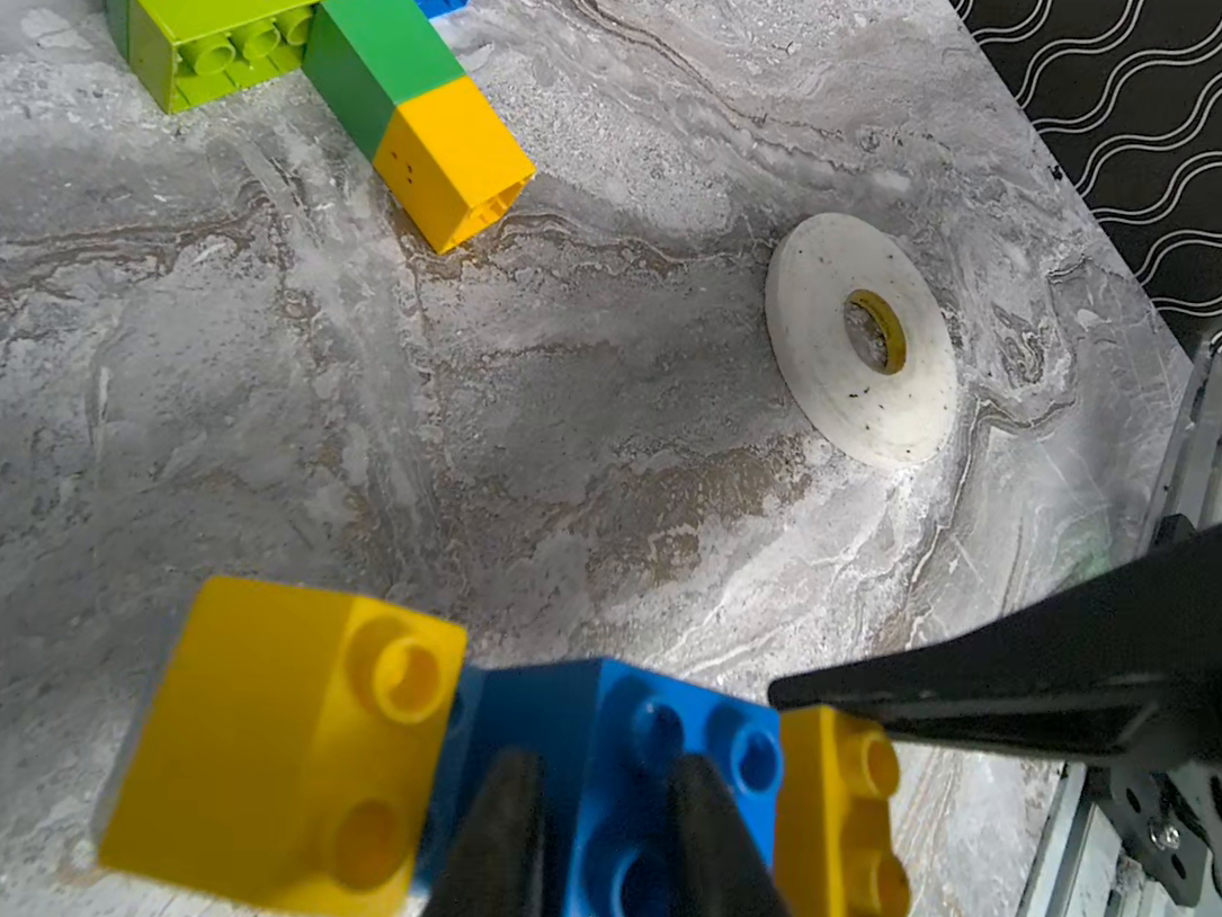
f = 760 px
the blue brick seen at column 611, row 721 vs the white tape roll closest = blue brick
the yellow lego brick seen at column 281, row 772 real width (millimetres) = 36
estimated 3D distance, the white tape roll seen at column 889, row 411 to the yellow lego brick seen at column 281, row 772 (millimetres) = 310
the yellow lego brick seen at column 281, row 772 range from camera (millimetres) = 88
